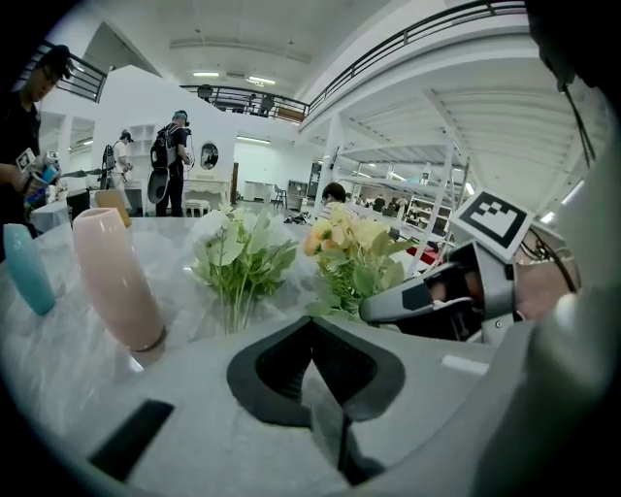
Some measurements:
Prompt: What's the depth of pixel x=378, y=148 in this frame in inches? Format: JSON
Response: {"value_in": 60.6}

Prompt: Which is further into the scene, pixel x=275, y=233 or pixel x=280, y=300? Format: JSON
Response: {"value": "pixel x=280, y=300"}

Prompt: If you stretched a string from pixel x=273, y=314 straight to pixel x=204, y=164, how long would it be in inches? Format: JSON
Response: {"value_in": 139.2}

